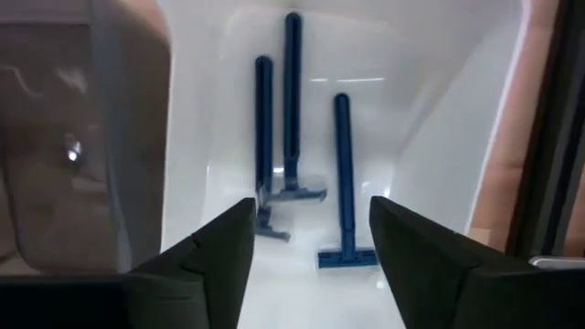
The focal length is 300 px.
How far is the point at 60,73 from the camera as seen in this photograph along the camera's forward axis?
0.19m

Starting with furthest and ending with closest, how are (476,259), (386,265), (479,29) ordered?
1. (479,29)
2. (386,265)
3. (476,259)

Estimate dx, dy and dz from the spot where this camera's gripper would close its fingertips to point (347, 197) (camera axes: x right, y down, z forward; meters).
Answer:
(0.025, 0.003, 0.080)

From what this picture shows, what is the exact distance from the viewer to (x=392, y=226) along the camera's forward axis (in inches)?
3.77

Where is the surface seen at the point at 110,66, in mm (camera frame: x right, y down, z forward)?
(-118, -63, 192)

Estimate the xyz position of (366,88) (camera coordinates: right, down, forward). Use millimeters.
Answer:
(47, -48, 188)

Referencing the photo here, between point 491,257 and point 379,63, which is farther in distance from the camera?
point 379,63

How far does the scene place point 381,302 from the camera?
0.22 metres

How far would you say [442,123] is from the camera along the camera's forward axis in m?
0.19

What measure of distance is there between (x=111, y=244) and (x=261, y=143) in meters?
0.14

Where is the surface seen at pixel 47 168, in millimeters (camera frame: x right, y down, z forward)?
(-172, 3, 208)

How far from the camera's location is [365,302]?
0.22 m

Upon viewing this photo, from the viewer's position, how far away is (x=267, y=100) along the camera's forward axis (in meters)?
0.19

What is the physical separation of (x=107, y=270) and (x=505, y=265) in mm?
251

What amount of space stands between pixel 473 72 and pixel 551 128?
0.204 feet

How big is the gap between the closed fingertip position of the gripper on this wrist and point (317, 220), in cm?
10.0

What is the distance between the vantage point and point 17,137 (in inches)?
8.04

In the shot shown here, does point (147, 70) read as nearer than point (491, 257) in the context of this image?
No

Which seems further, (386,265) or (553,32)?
(553,32)

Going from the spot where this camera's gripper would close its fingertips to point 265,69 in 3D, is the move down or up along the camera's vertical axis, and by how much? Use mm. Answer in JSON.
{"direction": "up", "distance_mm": 76}

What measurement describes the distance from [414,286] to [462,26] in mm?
164

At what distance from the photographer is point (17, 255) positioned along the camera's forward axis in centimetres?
22.3

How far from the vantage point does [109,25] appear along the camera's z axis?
18.6cm

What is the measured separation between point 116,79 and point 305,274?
0.18 m

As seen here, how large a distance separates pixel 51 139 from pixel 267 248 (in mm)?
167

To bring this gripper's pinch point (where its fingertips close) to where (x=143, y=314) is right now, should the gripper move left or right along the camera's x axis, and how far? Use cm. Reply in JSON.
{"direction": "left", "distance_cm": 3.1}

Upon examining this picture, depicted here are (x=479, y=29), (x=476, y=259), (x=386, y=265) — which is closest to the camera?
(x=476, y=259)
